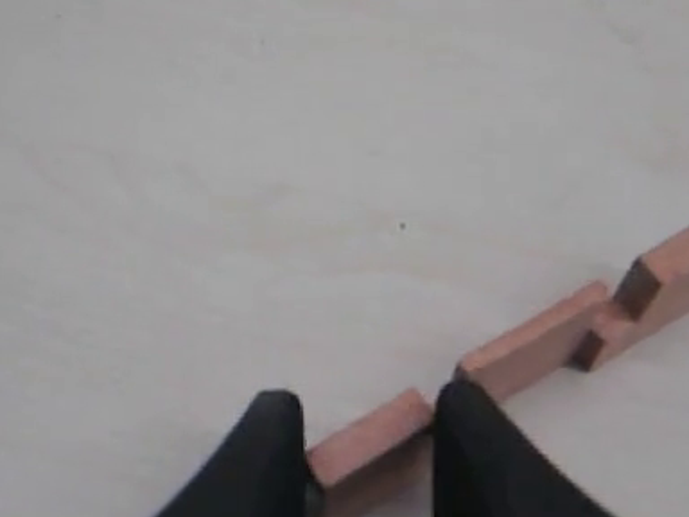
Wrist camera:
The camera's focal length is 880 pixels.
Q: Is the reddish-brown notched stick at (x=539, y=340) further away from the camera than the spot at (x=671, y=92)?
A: no
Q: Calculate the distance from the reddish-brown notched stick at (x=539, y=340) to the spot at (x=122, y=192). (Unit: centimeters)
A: 8.4 cm
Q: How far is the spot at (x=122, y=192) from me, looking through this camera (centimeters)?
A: 16.8 cm
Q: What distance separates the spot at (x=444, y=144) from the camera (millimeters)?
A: 173 mm
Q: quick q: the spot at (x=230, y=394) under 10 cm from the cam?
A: no
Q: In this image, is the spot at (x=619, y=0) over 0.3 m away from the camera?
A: no
